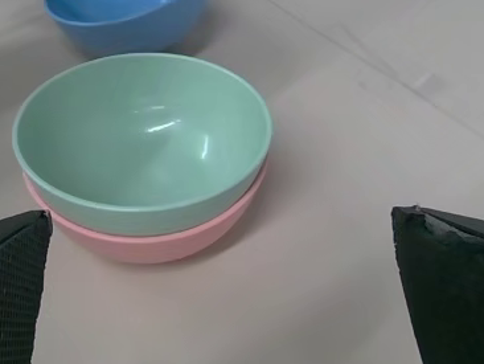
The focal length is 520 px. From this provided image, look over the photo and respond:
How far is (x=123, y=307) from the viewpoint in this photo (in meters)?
0.275

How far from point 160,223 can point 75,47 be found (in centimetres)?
22.8

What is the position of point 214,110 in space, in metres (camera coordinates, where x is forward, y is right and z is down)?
(0.322, -0.017, -0.044)

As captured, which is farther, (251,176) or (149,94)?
(149,94)

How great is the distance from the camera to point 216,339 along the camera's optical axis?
0.883 ft

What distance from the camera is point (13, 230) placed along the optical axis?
0.081m

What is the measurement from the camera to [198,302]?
281 mm

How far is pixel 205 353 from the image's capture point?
0.264 m

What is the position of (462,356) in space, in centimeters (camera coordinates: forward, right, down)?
(8.2, 3.2, 2.6)

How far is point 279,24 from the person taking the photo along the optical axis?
1.498 feet

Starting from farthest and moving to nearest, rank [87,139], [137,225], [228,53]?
[228,53] → [87,139] → [137,225]

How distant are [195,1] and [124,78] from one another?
0.104 m

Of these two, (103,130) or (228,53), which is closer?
(103,130)

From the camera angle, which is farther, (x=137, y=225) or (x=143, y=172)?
(x=143, y=172)

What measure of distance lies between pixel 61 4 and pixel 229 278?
261 millimetres

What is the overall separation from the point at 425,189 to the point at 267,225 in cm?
10.7

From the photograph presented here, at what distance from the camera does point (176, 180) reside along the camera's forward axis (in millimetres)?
329

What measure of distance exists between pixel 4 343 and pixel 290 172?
0.281 m

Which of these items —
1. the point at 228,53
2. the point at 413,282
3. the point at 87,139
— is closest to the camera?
the point at 413,282

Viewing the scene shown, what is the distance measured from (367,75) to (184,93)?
0.164 metres

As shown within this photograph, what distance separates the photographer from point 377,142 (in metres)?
0.372

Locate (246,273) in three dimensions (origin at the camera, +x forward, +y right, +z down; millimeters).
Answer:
(294, 2, 51)

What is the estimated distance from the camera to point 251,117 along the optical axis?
0.294 meters
